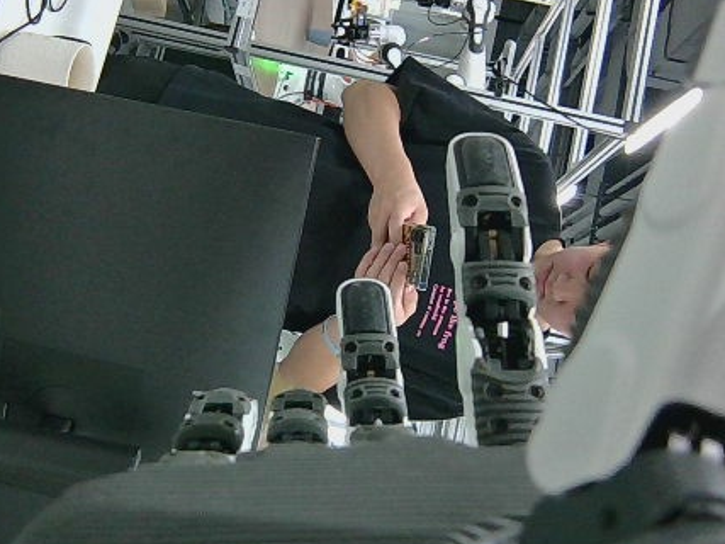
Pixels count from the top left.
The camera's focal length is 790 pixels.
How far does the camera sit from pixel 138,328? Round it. roughly 0.63 m
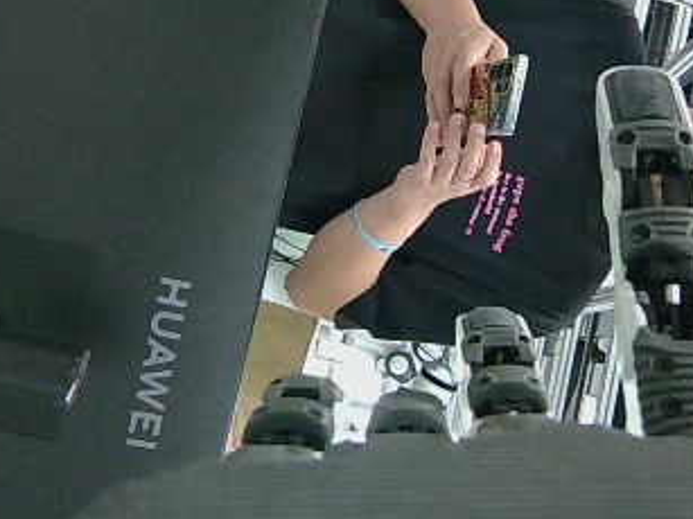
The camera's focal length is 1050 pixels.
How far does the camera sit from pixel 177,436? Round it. roughly 0.66 m
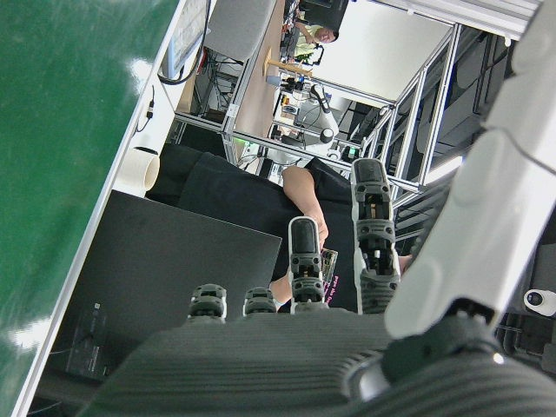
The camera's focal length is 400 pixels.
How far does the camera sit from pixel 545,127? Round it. roughly 0.08 m
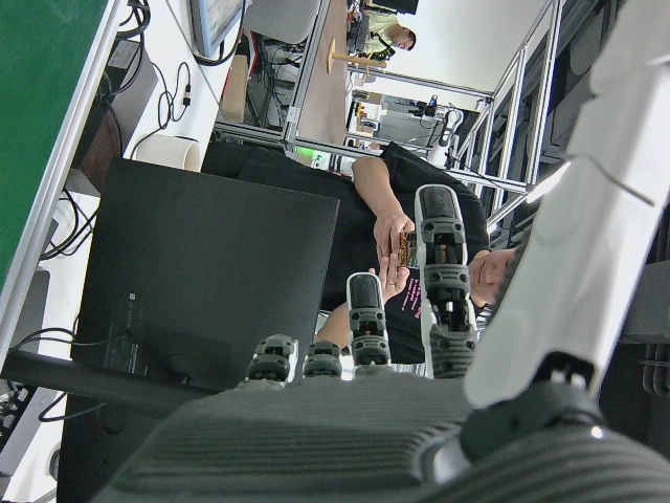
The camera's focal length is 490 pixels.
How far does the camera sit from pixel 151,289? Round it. roughly 0.64 m
